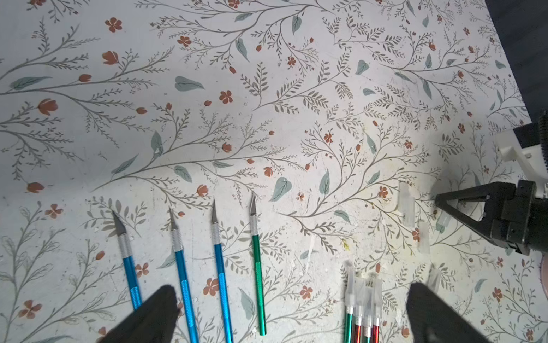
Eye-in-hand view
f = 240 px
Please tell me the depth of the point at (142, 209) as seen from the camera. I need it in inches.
Around 9.8 in.
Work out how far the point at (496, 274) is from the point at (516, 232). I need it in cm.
Roughly 17.1 cm in a straight line.
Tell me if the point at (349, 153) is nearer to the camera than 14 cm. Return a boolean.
False
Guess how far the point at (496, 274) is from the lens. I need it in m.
Close to 0.350 m.
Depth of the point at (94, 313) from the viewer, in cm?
The camera is 22.7 cm from the point at (94, 313).
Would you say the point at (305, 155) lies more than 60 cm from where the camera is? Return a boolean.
False
